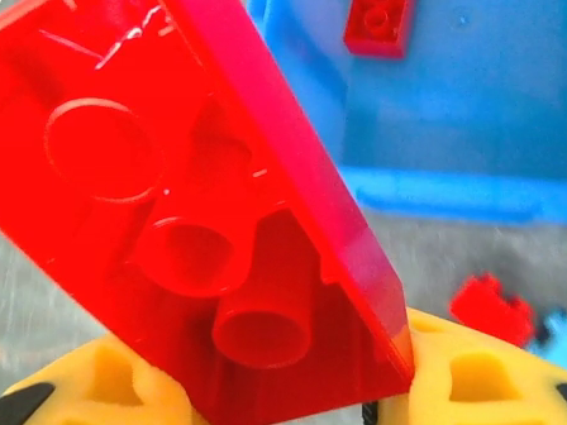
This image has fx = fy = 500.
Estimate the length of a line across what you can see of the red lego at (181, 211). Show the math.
Actual size ≈ 3.8 cm
Opposite edges: (59, 282), (314, 135)
Apparent size = √((314 − 59)² + (282 − 135)²) = 294 px
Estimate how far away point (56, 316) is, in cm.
32.5
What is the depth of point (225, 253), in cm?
6.3
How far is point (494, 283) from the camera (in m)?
0.218
